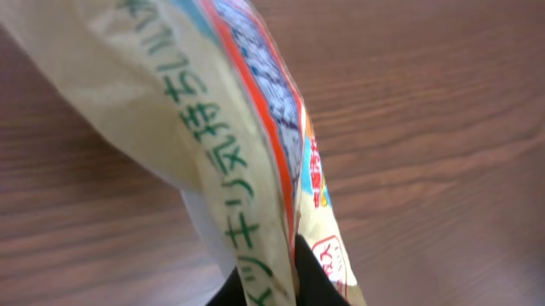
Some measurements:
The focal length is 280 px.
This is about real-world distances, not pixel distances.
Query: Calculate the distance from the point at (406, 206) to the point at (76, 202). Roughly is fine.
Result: 0.23 m
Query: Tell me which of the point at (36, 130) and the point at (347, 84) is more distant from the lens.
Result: the point at (347, 84)
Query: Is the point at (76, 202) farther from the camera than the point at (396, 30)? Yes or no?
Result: no
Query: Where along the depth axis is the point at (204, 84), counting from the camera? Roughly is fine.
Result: 0.07 m
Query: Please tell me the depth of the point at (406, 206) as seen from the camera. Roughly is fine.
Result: 0.22 m
